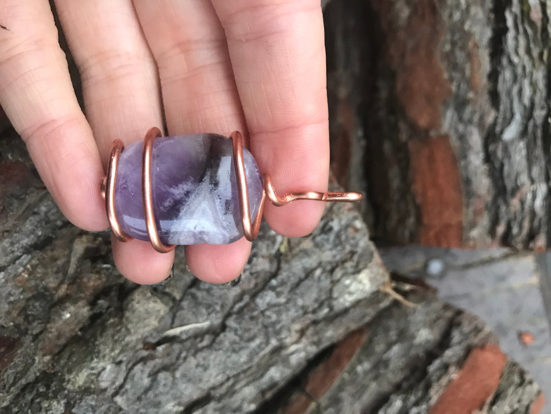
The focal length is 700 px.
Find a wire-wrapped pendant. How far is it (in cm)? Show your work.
Pixel: (191, 191)
Edges: (101, 187), (361, 196)
Size in the image = √((361 − 101)² + (196 − 187)²) = 260 px
Actual size ≈ 5.6 cm
Depth = focal length × actual size ÷ size in the image = 700 × 5.6 ÷ 260 = 15.1 cm
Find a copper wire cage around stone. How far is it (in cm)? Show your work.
Pixel: (242, 191)
Edges: (101, 186), (361, 198)
Size in the image = √((361 − 101)² + (198 − 186)²) = 260 px
Actual size ≈ 5.6 cm
Depth = focal length × actual size ÷ size in the image = 700 × 5.6 ÷ 260 = 15.1 cm
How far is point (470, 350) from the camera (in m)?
0.189
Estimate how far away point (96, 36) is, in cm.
17.3
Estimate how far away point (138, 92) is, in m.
0.174
